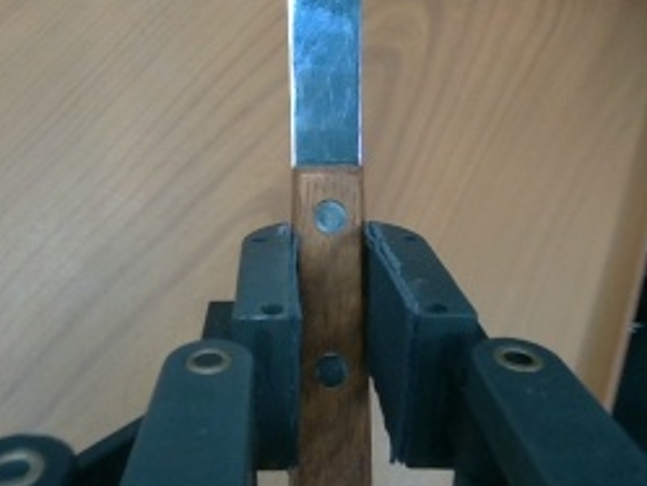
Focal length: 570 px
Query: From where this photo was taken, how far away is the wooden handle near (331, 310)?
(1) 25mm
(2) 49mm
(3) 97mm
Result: 3
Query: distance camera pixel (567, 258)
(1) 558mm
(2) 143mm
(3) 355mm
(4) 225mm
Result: 4
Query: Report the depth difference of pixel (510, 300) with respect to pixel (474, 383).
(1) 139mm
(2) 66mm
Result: 1
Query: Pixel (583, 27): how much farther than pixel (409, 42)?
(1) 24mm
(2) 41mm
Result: 2
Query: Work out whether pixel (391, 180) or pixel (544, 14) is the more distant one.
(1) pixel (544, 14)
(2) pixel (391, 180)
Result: 1
